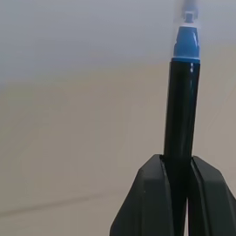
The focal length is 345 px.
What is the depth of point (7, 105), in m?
0.849
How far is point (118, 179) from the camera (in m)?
0.467
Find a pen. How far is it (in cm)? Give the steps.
Position in the image: (182, 96)
Edges: (167, 102), (195, 104)
Size in the image = √((195 − 167)² + (104 − 102)²) = 28 px
Real size ≈ 1.0 cm
Distance from the camera = focal length × real size ÷ size in the image = 345 × 1.0 ÷ 28 = 12.3 cm
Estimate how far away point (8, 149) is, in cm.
62.5
